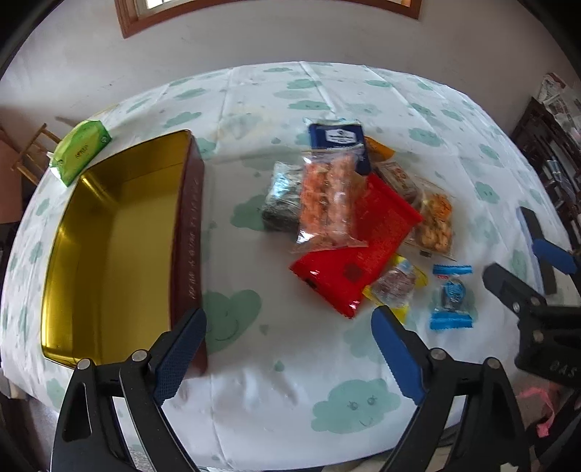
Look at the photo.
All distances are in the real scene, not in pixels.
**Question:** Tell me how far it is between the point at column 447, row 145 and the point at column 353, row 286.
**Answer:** ~30.4 cm.

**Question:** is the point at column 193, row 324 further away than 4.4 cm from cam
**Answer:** Yes.

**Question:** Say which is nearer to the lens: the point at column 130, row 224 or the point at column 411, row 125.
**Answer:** The point at column 130, row 224.

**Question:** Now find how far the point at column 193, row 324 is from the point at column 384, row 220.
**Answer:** ~15.4 cm.

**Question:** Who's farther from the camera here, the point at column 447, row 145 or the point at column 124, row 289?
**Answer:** The point at column 447, row 145.

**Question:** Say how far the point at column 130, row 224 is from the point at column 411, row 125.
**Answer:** ~42.4 cm.

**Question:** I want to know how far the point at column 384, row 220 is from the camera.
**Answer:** ~16.8 cm.

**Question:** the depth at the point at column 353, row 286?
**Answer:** ~15.8 cm.

